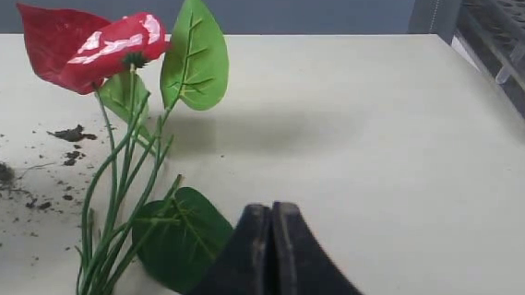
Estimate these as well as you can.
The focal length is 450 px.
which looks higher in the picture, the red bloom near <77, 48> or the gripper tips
the red bloom near <77, 48>
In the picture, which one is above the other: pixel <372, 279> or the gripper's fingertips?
the gripper's fingertips
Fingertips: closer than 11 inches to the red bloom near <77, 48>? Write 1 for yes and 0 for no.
0
